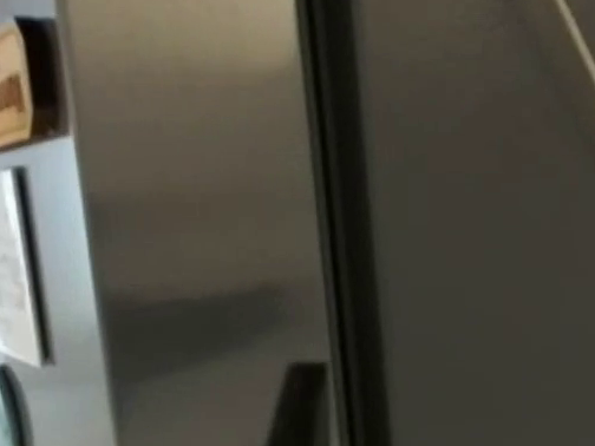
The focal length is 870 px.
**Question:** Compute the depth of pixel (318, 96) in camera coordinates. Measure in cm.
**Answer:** 25.7 cm

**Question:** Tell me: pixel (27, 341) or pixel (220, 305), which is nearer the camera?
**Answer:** Pixel (220, 305)

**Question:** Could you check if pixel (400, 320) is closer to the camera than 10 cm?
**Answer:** Nope

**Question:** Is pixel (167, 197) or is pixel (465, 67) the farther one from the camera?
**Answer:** Pixel (465, 67)

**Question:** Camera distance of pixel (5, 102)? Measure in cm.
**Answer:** 24.7 cm

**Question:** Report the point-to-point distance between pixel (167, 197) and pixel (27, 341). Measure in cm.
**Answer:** 8.6 cm

